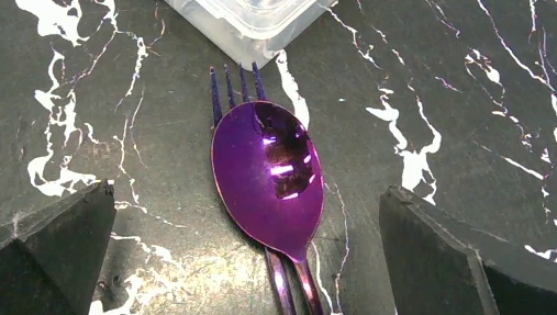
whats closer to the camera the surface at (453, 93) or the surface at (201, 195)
surface at (201, 195)
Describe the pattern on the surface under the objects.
White marble-like veins on dark grey
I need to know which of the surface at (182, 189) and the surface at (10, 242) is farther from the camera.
surface at (182, 189)
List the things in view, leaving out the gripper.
A purple spoon, a purple fork and a clear plastic container are on a dark marbled surface.
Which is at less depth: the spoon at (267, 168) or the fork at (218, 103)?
spoon
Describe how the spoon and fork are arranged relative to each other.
The spoon is lying on top of the fork, with the fork's tines sticking out past the spoon's bowl.
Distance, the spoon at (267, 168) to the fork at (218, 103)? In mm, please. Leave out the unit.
42
